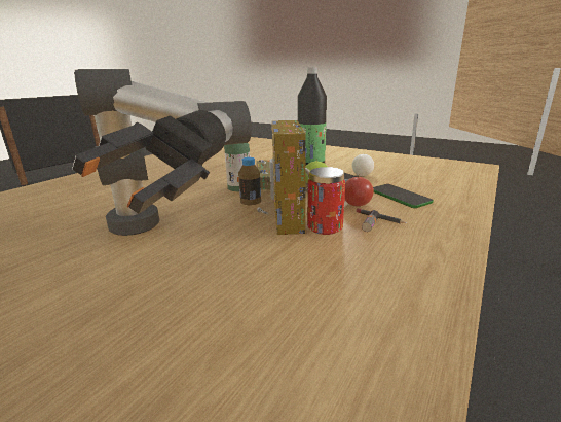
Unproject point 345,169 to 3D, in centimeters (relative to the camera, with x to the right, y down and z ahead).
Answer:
(21.6, -13.7, 110.4)

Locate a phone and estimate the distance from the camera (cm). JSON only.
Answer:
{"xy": [402, 196], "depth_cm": 84.6}

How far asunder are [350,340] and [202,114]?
38.1 cm

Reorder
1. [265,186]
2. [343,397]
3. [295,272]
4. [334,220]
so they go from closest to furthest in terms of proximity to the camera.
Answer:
[343,397]
[295,272]
[334,220]
[265,186]

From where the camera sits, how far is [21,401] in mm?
362

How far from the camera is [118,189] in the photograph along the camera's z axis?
0.682m

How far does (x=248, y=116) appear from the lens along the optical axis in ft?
1.962

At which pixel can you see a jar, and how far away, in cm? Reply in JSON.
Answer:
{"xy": [326, 200], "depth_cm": 64.6}

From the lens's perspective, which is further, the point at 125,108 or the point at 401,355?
the point at 125,108

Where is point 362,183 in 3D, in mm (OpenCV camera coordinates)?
(190, -64, 777)

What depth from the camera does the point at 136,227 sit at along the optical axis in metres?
0.697

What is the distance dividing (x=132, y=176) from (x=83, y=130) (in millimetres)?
1427

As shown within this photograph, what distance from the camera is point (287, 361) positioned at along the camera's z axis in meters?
0.394

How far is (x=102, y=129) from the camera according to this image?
24.44 inches

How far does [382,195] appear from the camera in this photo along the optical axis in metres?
0.867

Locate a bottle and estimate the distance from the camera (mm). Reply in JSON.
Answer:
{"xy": [250, 182], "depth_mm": 813}

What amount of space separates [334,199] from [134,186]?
0.398m

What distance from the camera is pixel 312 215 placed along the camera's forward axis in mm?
673

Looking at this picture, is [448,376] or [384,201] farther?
[384,201]

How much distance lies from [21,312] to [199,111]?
0.379m

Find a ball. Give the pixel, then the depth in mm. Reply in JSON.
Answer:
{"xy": [363, 165], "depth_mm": 990}
